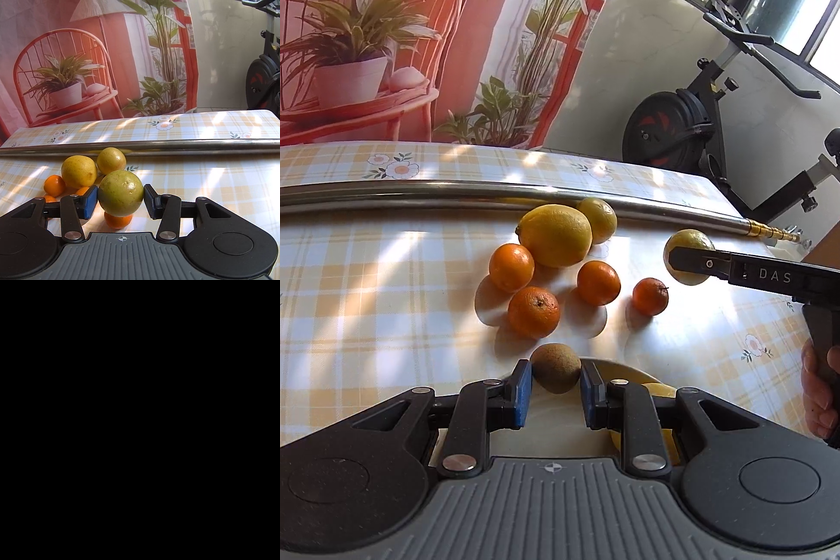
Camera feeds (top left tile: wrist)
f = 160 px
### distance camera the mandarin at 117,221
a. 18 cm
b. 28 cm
a

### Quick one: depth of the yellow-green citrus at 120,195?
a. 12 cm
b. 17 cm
a

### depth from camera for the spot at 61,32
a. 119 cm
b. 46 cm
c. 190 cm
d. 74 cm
b

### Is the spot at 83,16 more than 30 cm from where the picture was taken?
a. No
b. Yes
b

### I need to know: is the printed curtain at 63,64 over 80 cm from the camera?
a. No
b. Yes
a

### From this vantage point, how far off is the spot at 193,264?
4 cm.

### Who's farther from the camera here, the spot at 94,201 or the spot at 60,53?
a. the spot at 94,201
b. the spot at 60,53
b

